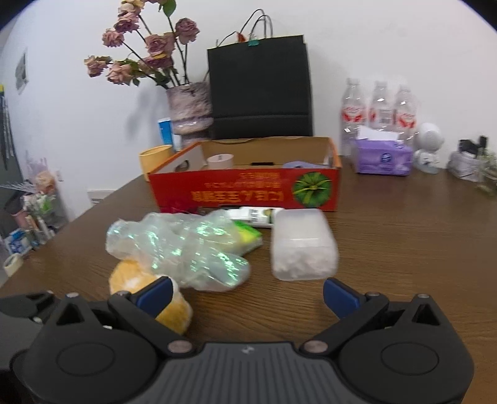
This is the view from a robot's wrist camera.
Can you tell me which is farther away, the frosted plastic case located at column 304, row 251 or the purple tissue pack located at column 387, row 157?
Answer:
The purple tissue pack.
Wider than 44 mm? I mean the frosted plastic case located at column 304, row 251. Answer yes or no.
Answer:
Yes.
